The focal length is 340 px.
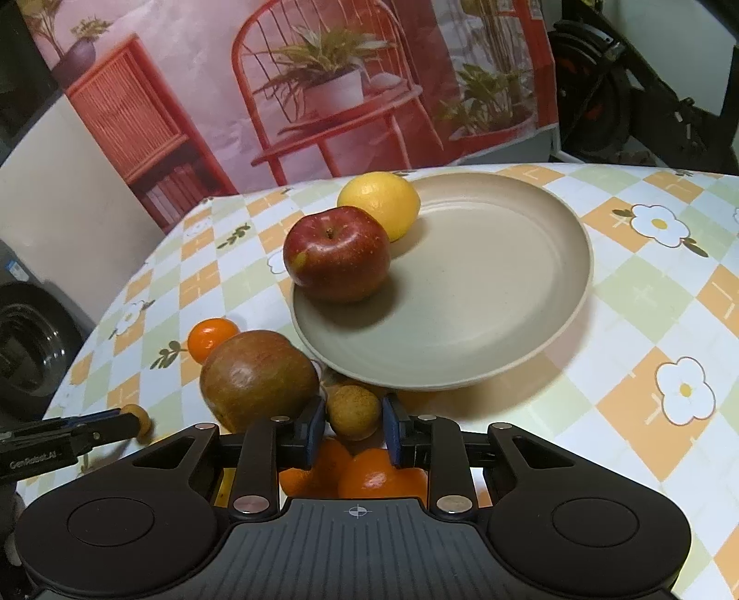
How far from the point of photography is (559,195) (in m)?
0.242

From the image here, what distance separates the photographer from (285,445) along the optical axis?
98mm

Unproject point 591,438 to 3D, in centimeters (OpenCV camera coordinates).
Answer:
(11.3, 5.4, 12.7)

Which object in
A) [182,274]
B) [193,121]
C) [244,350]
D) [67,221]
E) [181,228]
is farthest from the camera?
[67,221]

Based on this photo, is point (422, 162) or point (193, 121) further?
point (422, 162)

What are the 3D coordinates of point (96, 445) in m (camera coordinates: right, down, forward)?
(-0.176, 0.084, 0.178)

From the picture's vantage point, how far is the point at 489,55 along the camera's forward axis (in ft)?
2.248

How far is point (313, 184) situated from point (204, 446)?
1.304 feet

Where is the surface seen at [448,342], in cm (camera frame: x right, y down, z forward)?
(5.4, 1.1, 19.1)

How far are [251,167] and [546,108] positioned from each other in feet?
3.073

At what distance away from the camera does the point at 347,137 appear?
76.1 cm

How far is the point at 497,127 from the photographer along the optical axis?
0.848 meters

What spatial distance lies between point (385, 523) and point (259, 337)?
0.135 meters

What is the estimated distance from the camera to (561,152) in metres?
0.967

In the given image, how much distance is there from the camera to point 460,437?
0.086m

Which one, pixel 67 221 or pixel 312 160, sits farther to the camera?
pixel 67 221

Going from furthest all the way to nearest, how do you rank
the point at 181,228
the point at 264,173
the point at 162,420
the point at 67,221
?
1. the point at 67,221
2. the point at 264,173
3. the point at 181,228
4. the point at 162,420

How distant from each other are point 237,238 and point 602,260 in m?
0.375

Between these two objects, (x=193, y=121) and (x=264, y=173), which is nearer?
(x=193, y=121)

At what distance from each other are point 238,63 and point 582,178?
703mm

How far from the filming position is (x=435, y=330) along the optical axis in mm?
199

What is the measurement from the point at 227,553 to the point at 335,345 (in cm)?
17.1

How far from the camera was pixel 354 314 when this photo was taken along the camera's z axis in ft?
0.755
